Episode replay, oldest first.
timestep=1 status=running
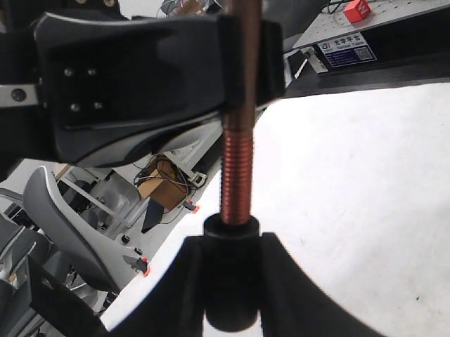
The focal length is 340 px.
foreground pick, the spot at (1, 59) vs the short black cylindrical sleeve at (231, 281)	The short black cylindrical sleeve at (231, 281)
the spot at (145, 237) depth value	296.4 centimeters
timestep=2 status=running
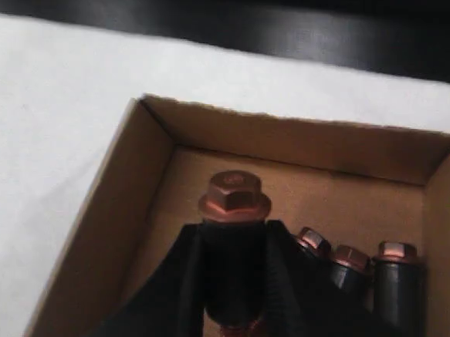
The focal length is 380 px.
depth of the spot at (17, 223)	25.2 centimeters
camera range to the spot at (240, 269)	10.4 centimeters
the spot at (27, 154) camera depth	26.9 centimeters
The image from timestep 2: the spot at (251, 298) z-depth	10.8 centimeters
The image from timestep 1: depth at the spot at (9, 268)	236.2 centimeters
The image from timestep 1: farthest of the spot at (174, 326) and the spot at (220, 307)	The spot at (220, 307)
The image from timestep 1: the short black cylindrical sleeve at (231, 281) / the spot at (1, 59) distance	12.2 centimeters
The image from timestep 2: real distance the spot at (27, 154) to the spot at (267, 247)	22.5 centimeters
